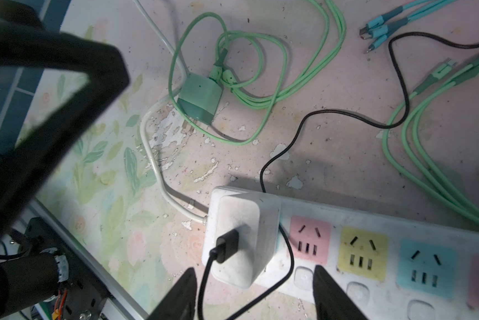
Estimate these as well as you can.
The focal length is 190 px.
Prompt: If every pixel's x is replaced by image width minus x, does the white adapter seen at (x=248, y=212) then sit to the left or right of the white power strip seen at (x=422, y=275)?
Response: right

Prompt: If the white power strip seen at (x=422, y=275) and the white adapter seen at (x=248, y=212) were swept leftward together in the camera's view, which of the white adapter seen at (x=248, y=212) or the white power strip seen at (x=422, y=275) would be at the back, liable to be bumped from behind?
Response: the white power strip

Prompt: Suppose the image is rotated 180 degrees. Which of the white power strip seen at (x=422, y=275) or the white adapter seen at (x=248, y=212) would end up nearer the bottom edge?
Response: the white adapter

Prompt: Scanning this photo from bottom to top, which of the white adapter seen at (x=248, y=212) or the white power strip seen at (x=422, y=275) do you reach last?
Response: the white adapter

